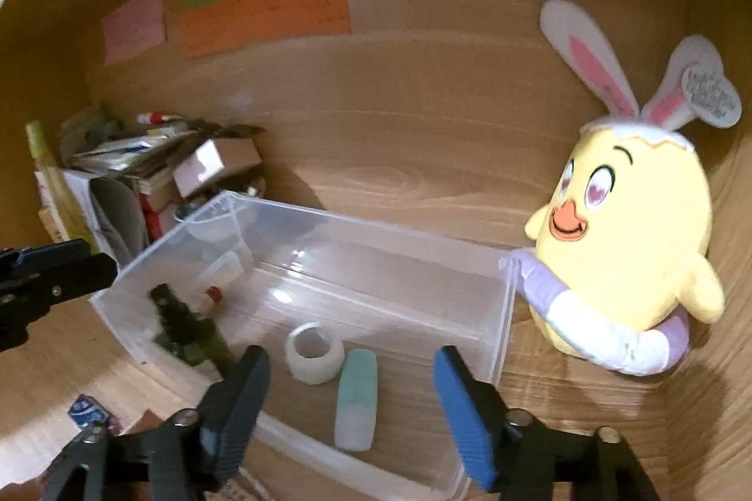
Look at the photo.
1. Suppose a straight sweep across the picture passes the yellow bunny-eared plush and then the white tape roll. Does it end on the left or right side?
left
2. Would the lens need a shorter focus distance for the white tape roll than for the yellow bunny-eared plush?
no
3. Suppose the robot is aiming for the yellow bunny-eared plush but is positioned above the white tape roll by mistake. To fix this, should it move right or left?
right
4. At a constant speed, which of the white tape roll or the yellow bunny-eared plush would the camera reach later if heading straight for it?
the white tape roll
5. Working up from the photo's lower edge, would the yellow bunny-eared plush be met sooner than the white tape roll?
no
